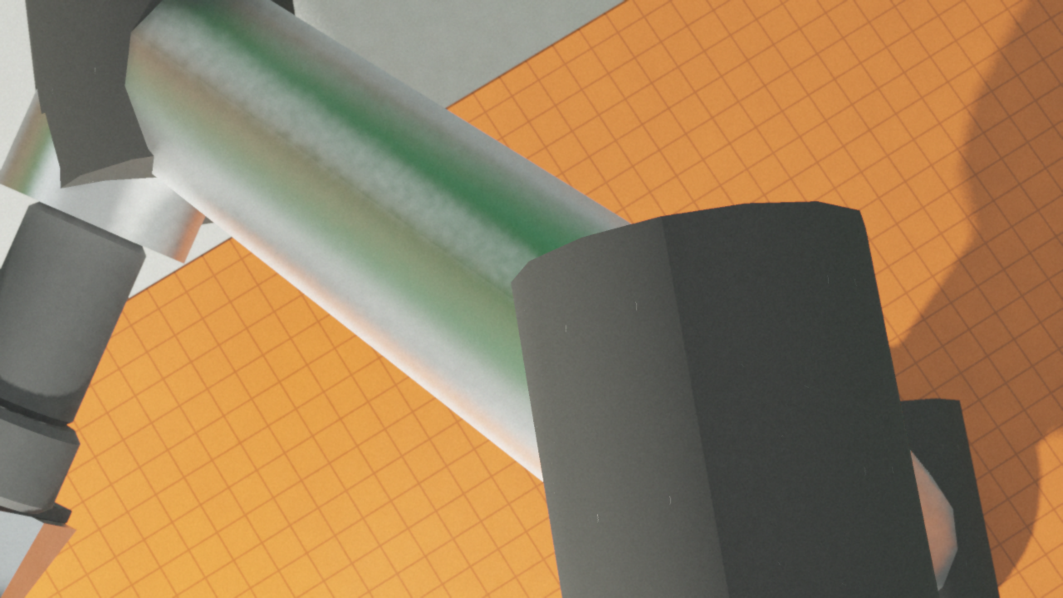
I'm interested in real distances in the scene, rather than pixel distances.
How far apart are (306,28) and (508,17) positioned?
1233 mm

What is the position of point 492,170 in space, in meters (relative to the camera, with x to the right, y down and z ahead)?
(-0.012, -0.039, 0.677)

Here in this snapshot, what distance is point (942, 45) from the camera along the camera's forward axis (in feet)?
3.897

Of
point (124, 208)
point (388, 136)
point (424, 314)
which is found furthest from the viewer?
point (124, 208)

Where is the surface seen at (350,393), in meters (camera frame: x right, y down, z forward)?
(-0.093, 0.048, 1.148)

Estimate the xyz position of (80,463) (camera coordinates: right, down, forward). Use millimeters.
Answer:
(-230, 84, 1141)

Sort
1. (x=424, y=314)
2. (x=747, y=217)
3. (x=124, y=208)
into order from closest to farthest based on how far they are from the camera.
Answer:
(x=747, y=217) < (x=424, y=314) < (x=124, y=208)

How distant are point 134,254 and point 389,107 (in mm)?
163

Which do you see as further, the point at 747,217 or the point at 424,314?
the point at 424,314

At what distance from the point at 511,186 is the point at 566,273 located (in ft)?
0.270

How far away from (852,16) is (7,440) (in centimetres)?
56.0

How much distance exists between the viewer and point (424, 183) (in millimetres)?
678

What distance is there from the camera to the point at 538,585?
3.696 feet

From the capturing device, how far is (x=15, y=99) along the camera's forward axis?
6.525ft

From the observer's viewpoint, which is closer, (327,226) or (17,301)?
(327,226)

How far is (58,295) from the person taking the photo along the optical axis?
822mm

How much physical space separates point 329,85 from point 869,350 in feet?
0.745

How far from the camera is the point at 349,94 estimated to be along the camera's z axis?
2.386 feet

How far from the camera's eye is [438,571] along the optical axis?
1128 millimetres

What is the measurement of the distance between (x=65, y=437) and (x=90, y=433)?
318 millimetres

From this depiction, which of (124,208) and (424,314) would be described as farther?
(124,208)

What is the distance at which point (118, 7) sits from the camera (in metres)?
0.802

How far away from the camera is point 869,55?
118.7 cm
